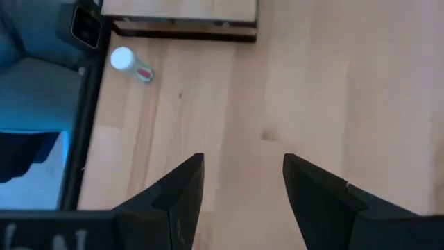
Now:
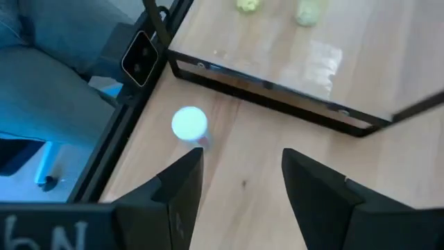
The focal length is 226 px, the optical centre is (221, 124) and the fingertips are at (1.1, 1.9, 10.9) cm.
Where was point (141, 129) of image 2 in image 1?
[104, 86]
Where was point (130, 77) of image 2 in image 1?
[82, 42]
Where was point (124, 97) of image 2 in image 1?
[85, 60]
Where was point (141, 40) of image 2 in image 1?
[82, 13]
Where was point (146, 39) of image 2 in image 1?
[86, 12]
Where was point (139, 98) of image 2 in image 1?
[97, 58]
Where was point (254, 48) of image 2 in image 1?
out of view
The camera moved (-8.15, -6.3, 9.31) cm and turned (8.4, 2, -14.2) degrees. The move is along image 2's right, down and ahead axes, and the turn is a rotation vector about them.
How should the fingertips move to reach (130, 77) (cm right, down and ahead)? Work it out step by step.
Same point in image 1: (82, 42)
Lens distortion: small
With the camera's turn undone = (82, 42) rotated by (-8.4, -2, 14.2) degrees = (98, 45)
Disparity in x = 98 − 130 = -32 px
Pixels from centre = 98 − 221 = -123 px
Depth = (focal length × move right − pixels from centre × move ahead) ÷ disparity = (226 × (-8.15) − (-123) × 9.31) ÷ (-32) = (-1841.9 − (-1145.13)) ÷ (-32) = -696.77 ÷ (-32) = 21.8 cm
Right of the camera = (x − centre x) × depth ÷ focal length = (130 − 221) × 21.8 ÷ 226 = -8.8 cm
Down from the camera = (y − centre y) × depth ÷ focal length = (77 − 124) × 21.8 ÷ 226 = -4.5 cm
From the fingertips = (right, down, depth) − fingertips = (-8.8, -4.5, 21.8) − (1.1, 1.9, 10.9) = (-9.9, -6.4, 10.9) cm
Between the fingers? no
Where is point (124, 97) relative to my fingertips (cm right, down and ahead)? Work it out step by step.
Same point in image 1: (85, 60)
Lens distortion: small
With the camera's turn undone = (85, 60) rotated by (-8.4, -2, 14.2) degrees = (95, 62)
Disparity in y = 62 − 97 = -35 px
Pixels from centre = 62 − 124 = -62 px
Depth = (focal length × move down − pixels from centre × move ahead) ÷ disparity = (226 × (-6.3) − (-62) × 9.31) ÷ (-35) = (-1423.8 − (-577.22)) ÷ (-35) = -846.58 ÷ (-35) = 24.2 cm
Right of the camera = (x − centre x) × depth ÷ focal length = (124 − 221) × 24.2 ÷ 226 = -10.4 cm
Down from the camera = (y − centre y) × depth ÷ focal length = (97 − 124) × 24.2 ÷ 226 = -2.9 cm
From the fingertips = (right, down, depth) − fingertips = (-10.4, -2.9, 24.2) − (1.1, 1.9, 10.9) = (-11.5, -4.8, 13.3) cm
Between the fingers? no
